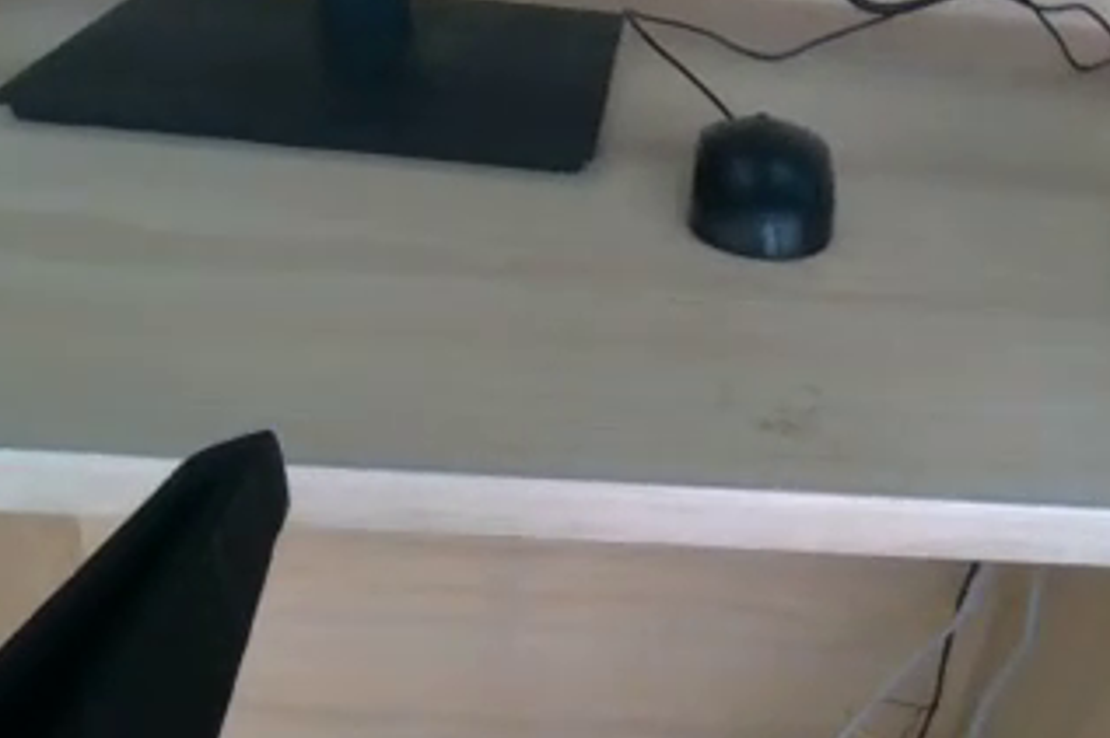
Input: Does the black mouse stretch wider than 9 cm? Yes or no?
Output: No
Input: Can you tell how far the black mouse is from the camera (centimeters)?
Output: It's 36.6 cm away.
